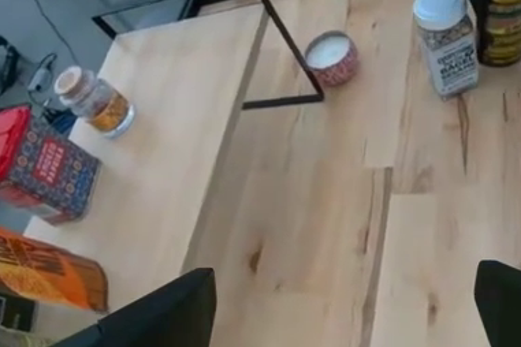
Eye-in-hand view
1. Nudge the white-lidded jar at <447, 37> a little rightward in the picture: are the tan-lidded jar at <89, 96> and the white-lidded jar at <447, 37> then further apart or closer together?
Further apart
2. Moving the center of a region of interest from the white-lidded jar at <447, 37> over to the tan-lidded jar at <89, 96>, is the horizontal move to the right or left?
Left
